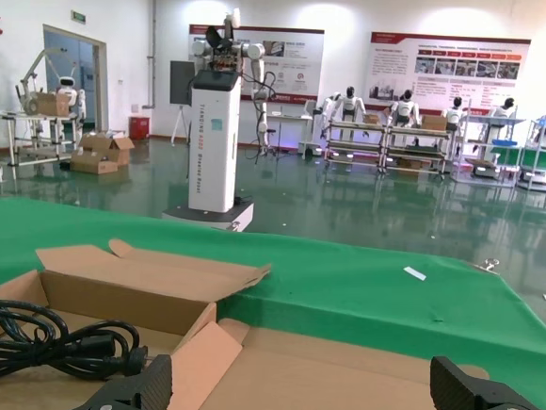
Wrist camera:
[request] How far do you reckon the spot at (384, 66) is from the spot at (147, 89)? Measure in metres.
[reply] My estimate is 4.333 m.
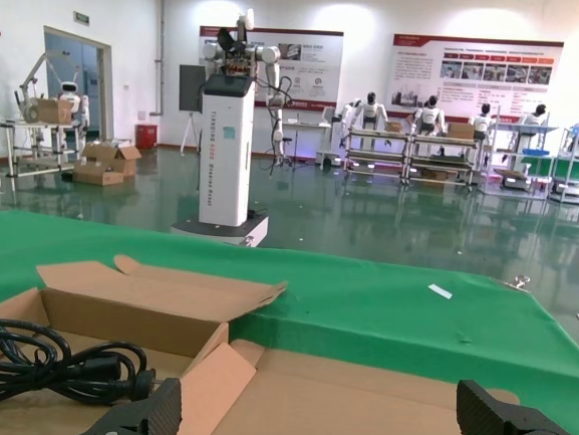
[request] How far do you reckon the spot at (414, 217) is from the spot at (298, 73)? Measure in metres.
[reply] My estimate is 3.394 m.
